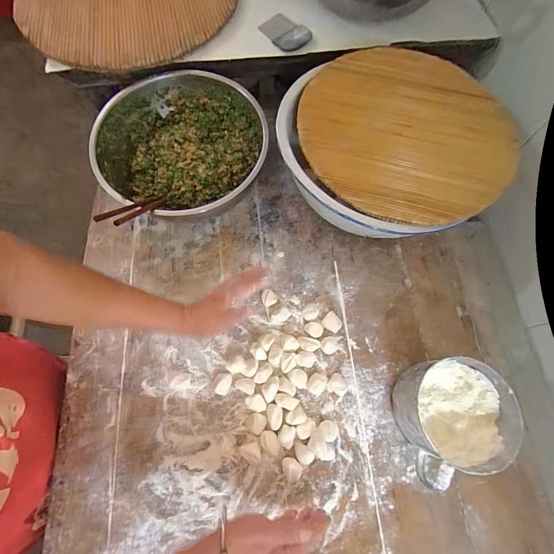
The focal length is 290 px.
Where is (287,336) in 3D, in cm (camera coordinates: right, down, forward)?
(1.8, 10.2, 50.0)

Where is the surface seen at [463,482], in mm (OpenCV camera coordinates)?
(289, 318, 449)

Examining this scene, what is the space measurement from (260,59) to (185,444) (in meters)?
0.718

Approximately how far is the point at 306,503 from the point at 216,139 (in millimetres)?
651

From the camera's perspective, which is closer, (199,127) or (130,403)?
(130,403)

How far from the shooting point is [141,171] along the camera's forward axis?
1.862 feet

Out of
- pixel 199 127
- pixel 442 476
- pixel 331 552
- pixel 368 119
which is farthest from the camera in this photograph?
pixel 199 127

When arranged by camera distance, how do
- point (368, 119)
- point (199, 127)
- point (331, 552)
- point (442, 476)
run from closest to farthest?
point (442, 476)
point (331, 552)
point (368, 119)
point (199, 127)

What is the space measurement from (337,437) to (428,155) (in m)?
0.478

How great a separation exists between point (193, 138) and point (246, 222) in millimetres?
192

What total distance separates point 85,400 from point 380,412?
0.478 meters

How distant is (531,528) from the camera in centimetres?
42.0

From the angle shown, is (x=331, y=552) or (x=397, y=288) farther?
(x=397, y=288)

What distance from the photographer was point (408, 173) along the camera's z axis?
1.520 feet

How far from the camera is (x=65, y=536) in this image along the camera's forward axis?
0.413 m

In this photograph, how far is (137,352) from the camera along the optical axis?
1.626ft

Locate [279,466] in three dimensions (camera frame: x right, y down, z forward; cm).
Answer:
(0.4, 29.0, 44.4)

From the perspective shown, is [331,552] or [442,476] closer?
[442,476]

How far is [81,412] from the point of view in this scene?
18.24 inches

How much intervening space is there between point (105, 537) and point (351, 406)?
0.406 meters

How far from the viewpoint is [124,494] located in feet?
1.414

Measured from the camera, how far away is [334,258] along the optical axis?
1.845ft

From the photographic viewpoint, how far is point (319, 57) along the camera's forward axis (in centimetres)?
58.0
